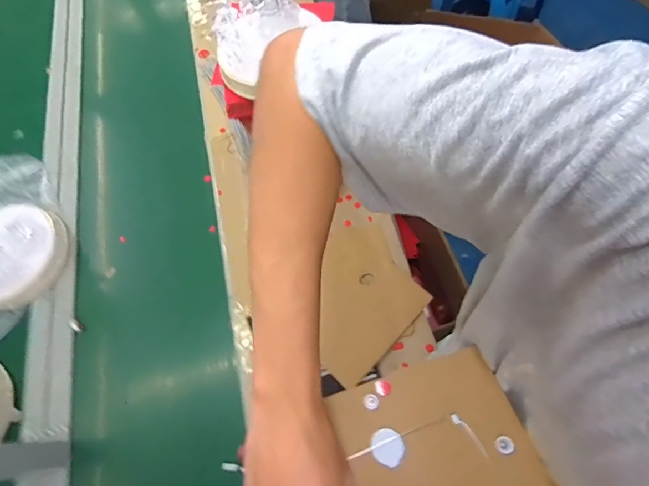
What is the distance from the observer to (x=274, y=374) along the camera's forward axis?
0.27m

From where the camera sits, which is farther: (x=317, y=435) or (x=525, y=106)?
(x=317, y=435)

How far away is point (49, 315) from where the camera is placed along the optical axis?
0.76m

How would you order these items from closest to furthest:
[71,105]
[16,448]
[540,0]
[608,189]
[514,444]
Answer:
[608,189], [514,444], [16,448], [71,105], [540,0]

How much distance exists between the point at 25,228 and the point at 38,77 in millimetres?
576

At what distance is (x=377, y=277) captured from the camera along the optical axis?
727 millimetres

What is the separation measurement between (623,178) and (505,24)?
141.1cm

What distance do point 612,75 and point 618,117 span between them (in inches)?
0.80

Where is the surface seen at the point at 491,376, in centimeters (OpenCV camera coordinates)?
(14.7, 11.7, 34.8)

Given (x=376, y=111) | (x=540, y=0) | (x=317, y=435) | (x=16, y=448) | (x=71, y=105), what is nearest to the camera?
(x=376, y=111)

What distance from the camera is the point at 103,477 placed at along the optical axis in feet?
2.35

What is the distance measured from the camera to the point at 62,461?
0.65 metres

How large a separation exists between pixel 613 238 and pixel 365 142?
0.13 metres

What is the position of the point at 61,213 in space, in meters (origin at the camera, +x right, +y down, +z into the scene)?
(-0.579, -0.065, 0.878)

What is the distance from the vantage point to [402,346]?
2.252ft

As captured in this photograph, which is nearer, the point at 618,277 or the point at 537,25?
the point at 618,277

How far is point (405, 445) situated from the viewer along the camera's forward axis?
0.33 m

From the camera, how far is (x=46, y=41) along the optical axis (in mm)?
1125

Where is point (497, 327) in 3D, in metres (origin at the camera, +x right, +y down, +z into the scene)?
(0.131, 0.064, 0.301)

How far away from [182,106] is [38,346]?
71.1 centimetres

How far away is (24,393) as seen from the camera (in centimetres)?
73.4

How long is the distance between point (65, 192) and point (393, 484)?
0.92 metres

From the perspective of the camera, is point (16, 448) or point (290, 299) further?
point (16, 448)
